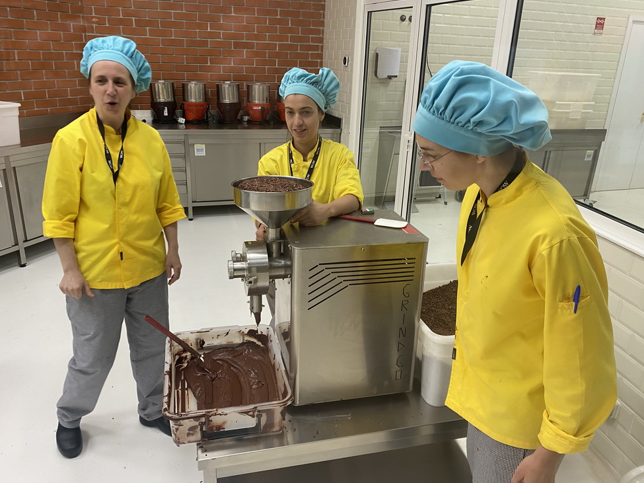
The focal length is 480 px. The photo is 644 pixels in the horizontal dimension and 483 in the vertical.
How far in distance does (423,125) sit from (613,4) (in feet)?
7.75

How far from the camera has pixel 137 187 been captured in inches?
66.5

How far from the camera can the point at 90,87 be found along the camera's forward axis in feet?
5.54

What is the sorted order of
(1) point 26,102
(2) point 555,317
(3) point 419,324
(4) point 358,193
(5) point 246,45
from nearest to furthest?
1. (2) point 555,317
2. (3) point 419,324
3. (4) point 358,193
4. (1) point 26,102
5. (5) point 246,45

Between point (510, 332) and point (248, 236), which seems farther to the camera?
point (248, 236)

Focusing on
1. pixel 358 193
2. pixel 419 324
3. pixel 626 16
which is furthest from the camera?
pixel 626 16

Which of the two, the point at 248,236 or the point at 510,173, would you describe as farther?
the point at 248,236

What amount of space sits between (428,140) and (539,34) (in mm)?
2242

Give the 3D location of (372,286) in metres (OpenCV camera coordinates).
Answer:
(0.14, 0.13, 1.36)

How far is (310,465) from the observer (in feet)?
5.77

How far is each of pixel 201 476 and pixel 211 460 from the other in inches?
29.7

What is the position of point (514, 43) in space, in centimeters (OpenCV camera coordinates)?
(108, -111, 273)

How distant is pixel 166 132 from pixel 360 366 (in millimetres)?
3726

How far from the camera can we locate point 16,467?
1.92 metres

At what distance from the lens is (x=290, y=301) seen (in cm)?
135

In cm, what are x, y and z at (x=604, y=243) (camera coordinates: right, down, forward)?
(116, 1, 199)

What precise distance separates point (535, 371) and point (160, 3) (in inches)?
202

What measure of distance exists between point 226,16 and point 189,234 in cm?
243

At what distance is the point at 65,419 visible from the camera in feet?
6.44

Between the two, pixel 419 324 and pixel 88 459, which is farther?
pixel 88 459

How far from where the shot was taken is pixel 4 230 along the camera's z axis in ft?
11.7

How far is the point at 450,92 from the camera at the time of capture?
0.98m

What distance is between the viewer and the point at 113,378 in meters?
2.46
